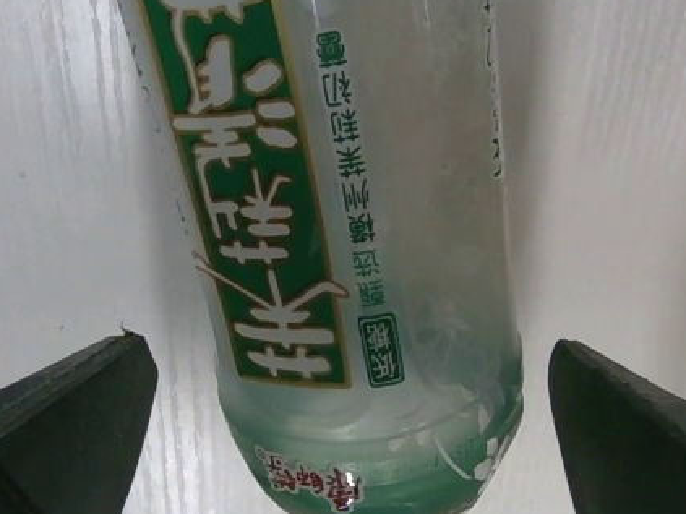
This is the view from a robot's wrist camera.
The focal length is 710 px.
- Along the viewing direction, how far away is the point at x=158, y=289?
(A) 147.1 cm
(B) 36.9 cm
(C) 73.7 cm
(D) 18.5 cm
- D
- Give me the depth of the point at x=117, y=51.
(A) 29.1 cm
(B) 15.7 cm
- B
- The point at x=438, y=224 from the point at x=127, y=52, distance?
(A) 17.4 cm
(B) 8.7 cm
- B
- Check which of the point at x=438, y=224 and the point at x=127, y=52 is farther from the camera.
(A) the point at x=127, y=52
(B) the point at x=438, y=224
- A
